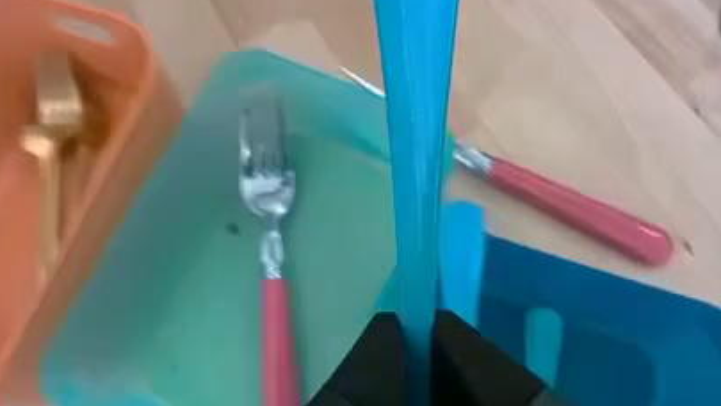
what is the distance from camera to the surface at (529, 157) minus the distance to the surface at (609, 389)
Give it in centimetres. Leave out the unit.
4.7
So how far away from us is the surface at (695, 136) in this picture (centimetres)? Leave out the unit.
30.1
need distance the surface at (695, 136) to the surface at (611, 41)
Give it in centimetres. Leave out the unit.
7.0
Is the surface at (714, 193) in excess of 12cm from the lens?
Yes.
